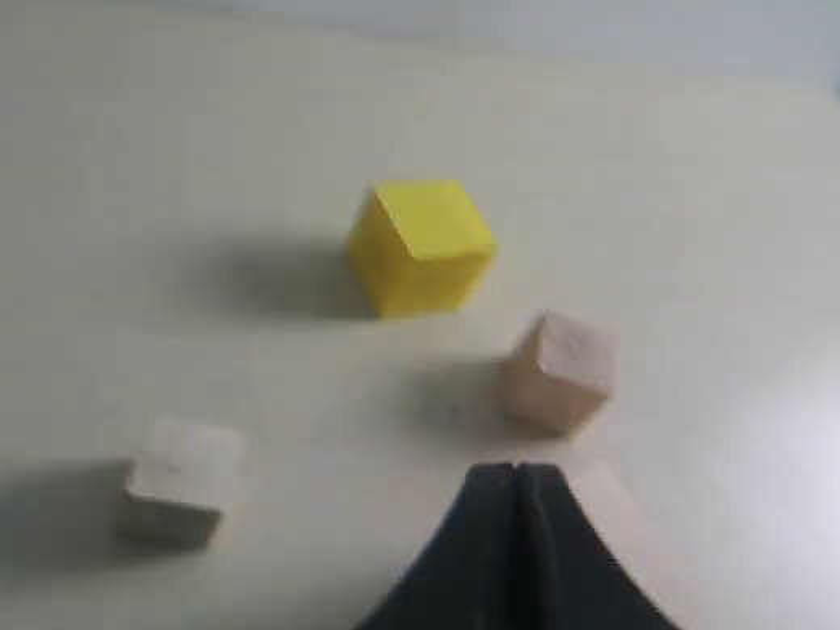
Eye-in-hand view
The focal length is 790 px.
### Pick the larger one by real-world size: the wood block at (178, 485) or the small cube at (422, 246).
The small cube

### With the small cube at (422, 246) as the goal, is the required motion of the wood block at (178, 485) to the left or to the right in the image?
Right

### Which way in the image, up or down, should the robot move the wood block at (178, 485) to put it at the small cube at (422, 246)?
Up

